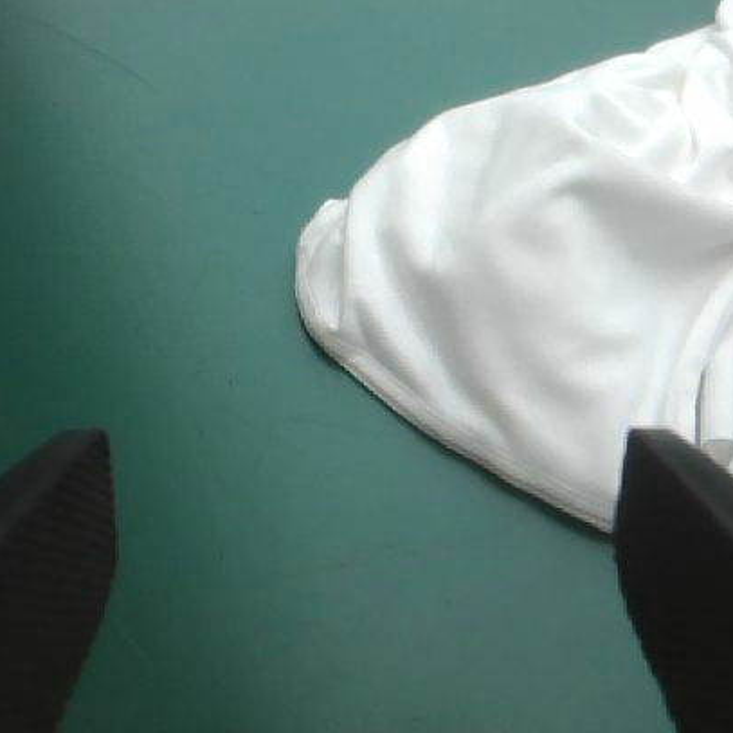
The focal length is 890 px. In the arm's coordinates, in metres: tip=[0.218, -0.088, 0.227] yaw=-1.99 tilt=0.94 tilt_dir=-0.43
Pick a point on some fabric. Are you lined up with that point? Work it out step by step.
Fabric: pixel (535, 278)
Where the gripper would land if it went straight down: (367, 669)
Gap right in the picture ≈ 0.055 m
Gap up in the picture ≈ 0.105 m
Picture right, in the arm's axes = (cos(yaw), sin(yaw)) = (cos(-1.99), sin(-1.99)) = (-0.407, -0.913)
Picture up, in the arm's axes = (-sin(yaw), cos(yaw)) = (0.913, -0.407)
Move = gap right · picture right + gap up · picture up = 0.055 · (-0.407, -0.913) + 0.105 · (0.913, -0.407) = (0.073, -0.093) m
New position = tip + move = (0.218, -0.088) + (0.073, -0.093) = (0.291, -0.181) m
Length of the move = √(0.073² + (-0.093)²) = 0.118 m
Lined up (within 0.02 m)? 0.118 ≥ 0.02, so no
